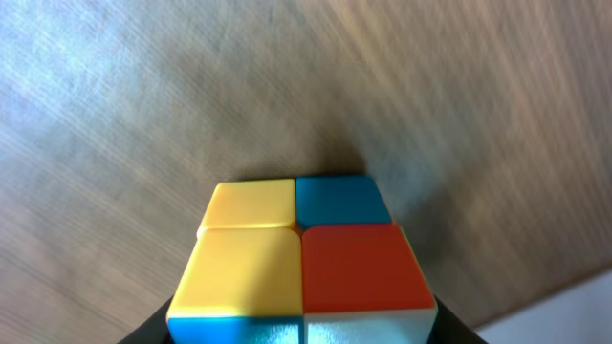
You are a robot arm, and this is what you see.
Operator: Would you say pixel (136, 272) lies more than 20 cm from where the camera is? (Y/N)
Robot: N.
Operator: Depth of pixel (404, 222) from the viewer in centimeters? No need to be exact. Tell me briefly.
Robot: From where the picture was taken, pixel (404, 222) is about 11 cm away.
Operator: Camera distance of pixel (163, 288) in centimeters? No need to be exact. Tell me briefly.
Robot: The depth of pixel (163, 288) is 13 cm.
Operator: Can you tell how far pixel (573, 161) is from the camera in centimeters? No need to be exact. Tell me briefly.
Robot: The camera sees pixel (573, 161) at a depth of 10 cm.
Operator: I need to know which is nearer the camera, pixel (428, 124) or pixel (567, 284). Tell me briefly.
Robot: Of the two, pixel (428, 124) and pixel (567, 284), the one nearest the camera is pixel (428, 124).
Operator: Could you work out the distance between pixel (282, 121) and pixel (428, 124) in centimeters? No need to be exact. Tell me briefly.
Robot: The vector from pixel (282, 121) to pixel (428, 124) has a length of 4 cm.
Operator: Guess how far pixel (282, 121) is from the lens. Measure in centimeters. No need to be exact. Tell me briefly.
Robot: Relative to the camera, pixel (282, 121) sits at a depth of 9 cm.
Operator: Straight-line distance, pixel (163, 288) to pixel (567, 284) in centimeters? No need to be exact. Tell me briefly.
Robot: Pixel (567, 284) lies at a distance from pixel (163, 288) of about 17 cm.
